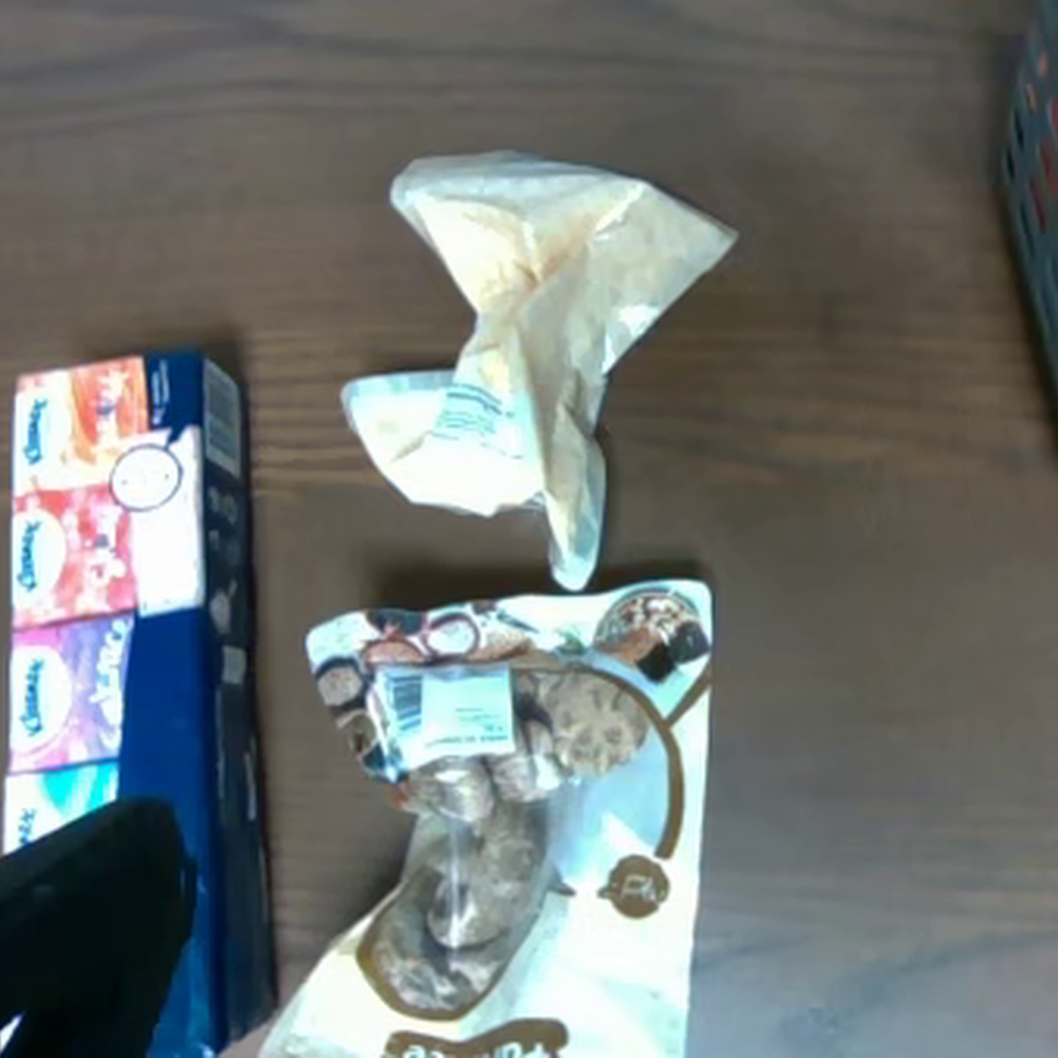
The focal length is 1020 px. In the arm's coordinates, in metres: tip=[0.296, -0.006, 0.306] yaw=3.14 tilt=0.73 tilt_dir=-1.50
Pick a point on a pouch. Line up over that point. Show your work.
Pouch: pixel (504, 841)
Going straight down, the gripper lands at: (707, 798)
Offset right in the picture ~ -0.073 m
Offset up in the picture ~ -0.015 m
Picture right, in the arm's axes = (cos(yaw), sin(yaw)) = (cos(3.14), sin(3.14)) = (-1.000, 0.002)
Picture up, in the arm's axes = (-sin(yaw), cos(yaw)) = (-0.002, -1.000)
Move = offset right * picture right + offset up * picture up = -0.073 * (-1.000, 0.002) + (-0.015) * (-0.002, -1.000) = (0.073, 0.015) m
Goal = tip + move = (0.296, -0.006) + (0.073, 0.015) = (0.369, 0.009) m
Length of the move = sqrt(0.073**2 + 0.015**2) = 0.075 m
Lined up to begin with (within 0.02 m)? 0.075 >= 0.02, so no
